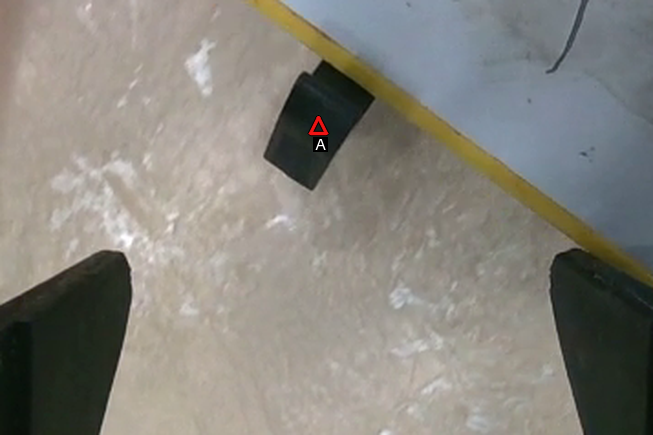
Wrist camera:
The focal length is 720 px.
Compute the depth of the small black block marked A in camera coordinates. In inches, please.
6.2 inches
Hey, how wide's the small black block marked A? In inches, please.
0.6 inches
